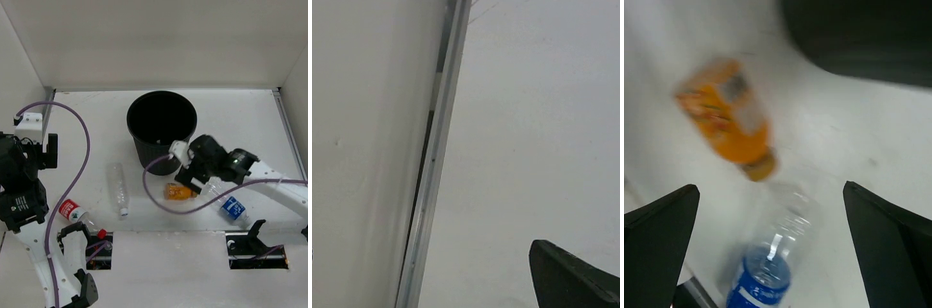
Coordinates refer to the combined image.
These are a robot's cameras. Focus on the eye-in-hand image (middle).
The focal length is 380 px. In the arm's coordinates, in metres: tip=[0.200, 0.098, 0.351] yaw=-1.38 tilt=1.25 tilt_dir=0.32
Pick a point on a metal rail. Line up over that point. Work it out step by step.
Metal rail: pixel (427, 202)
Going straight down, the gripper lands at: (542, 307)
Offset right in the picture ≈ -0.165 m
Offset up in the picture ≈ 0.168 m
Picture right, in the arm's axes = (cos(yaw), sin(yaw)) = (cos(-1.38), sin(-1.38)) = (0.190, -0.982)
Picture up, in the arm's axes = (-sin(yaw), cos(yaw)) = (0.982, 0.190)
Move = offset right × picture right + offset up × picture up = -0.165 × (0.190, -0.982) + 0.168 × (0.982, 0.190) = (0.134, 0.194) m
Goal = tip + move = (0.200, 0.098) + (0.134, 0.194) = (0.334, 0.292) m
Distance to move = √(0.134² + 0.194²) = 0.236 m
Lined up already (within 0.02 m)? 0.236 ≥ 0.02, so no
